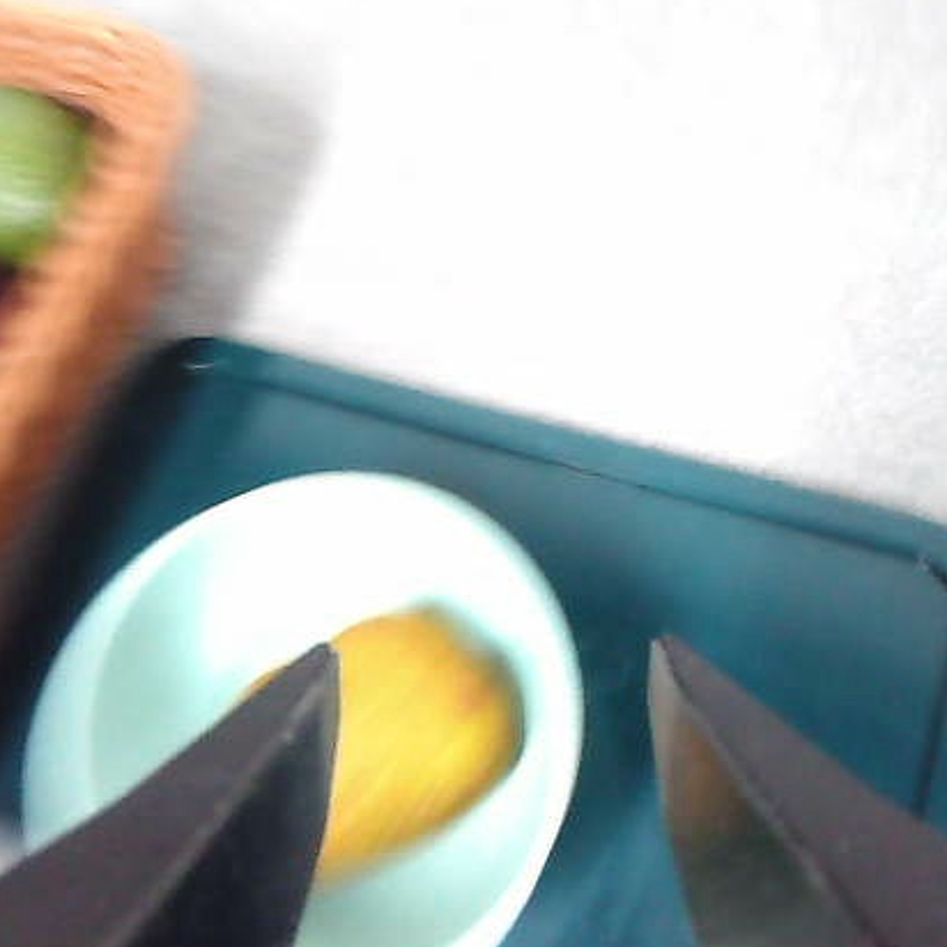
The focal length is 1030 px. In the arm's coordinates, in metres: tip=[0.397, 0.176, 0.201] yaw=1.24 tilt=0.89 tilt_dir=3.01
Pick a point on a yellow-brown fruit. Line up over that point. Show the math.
Yellow-brown fruit: at (414, 732)
Spot straight below the gripper: (642, 845)
Gap right in the image ~ -0.047 m
Gap up in the image ~ 0.021 m
Image right, in the arm's axes = (cos(yaw), sin(yaw)) = (cos(1.24), sin(1.24)) = (0.325, 0.946)
Image up, in the arm's axes = (-sin(yaw), cos(yaw)) = (-0.946, 0.325)
Move = gap right * image right + gap up * image up = -0.047 * (0.325, 0.946) + 0.021 * (-0.946, 0.325) = (-0.035, -0.038) m
New position = tip + move = (0.397, 0.176) + (-0.035, -0.038) = (0.362, 0.138) m
Length of the move = sqrt((-0.035)**2 + (-0.038)**2) = 0.052 m
Lined up already (within 0.02 m)? 0.052 >= 0.02, so no
